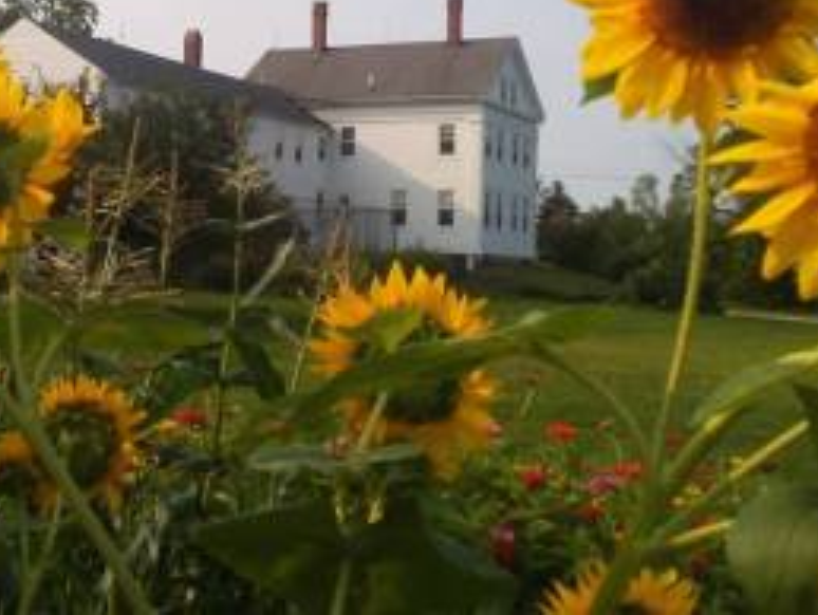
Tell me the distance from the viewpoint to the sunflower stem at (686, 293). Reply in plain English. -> The depth of the sunflower stem at (686, 293) is 146 cm.
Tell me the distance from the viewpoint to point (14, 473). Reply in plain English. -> The depth of point (14, 473) is 152 cm.
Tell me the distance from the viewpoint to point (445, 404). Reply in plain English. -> The depth of point (445, 404) is 148 cm.
